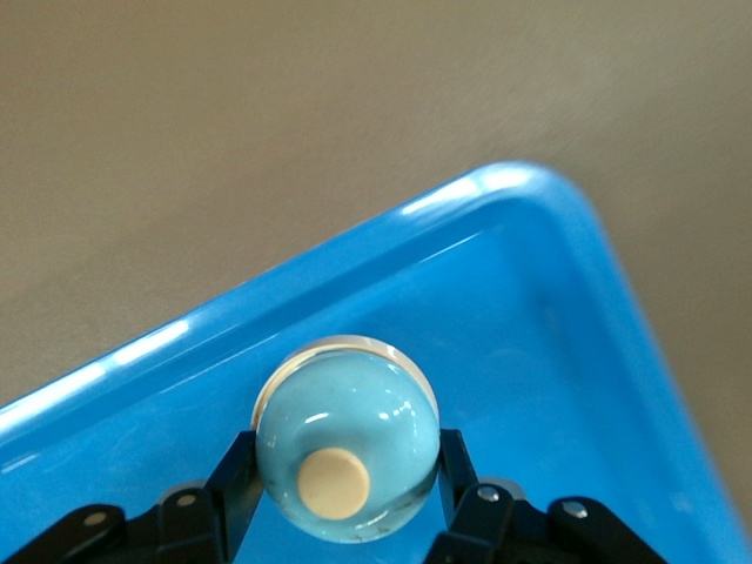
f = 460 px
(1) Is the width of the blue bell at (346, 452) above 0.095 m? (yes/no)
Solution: No
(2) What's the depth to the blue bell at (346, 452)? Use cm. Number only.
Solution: 12.5
